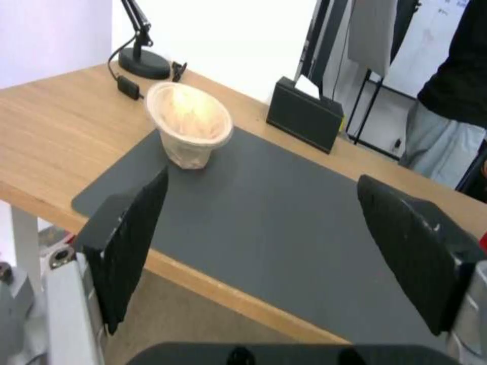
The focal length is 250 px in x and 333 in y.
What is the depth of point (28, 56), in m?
0.661
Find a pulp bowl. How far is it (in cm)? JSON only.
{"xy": [189, 123], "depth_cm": 48.6}
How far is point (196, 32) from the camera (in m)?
0.806
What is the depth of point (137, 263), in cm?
9.8
